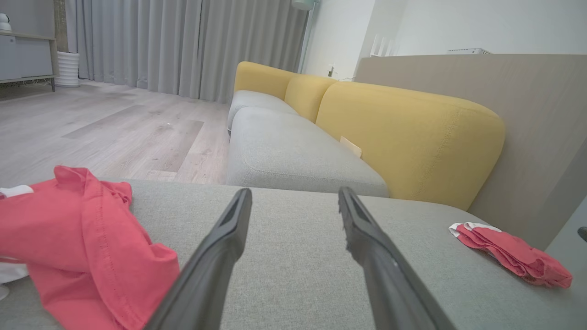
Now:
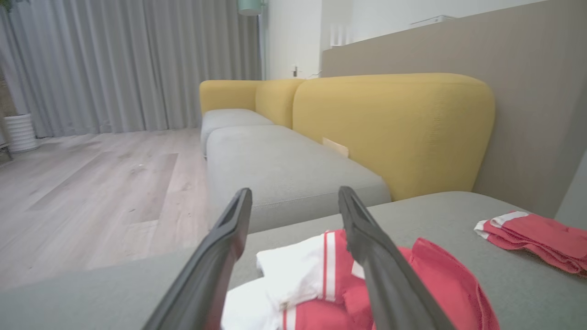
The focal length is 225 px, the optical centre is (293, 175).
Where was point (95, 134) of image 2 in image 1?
[131, 87]
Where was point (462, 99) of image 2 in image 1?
[474, 125]
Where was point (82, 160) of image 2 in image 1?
[116, 107]
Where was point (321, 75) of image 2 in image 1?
[354, 80]
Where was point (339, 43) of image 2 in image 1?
[379, 54]
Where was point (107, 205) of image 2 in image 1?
[134, 150]
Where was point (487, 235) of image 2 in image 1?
[458, 234]
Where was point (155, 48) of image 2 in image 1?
[205, 20]
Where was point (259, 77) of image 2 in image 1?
[296, 69]
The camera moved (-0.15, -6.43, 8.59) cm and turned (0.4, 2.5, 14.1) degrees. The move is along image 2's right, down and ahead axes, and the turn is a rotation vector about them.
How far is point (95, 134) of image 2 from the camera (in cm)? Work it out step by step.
Match in image 1: (131, 87)
Lens distortion: too large to triangulate
Estimated depth ≈ 293.7 cm
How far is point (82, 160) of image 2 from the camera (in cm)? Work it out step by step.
Match in image 1: (116, 107)
Lens distortion: too large to triangulate
Estimated depth ≈ 193.2 cm
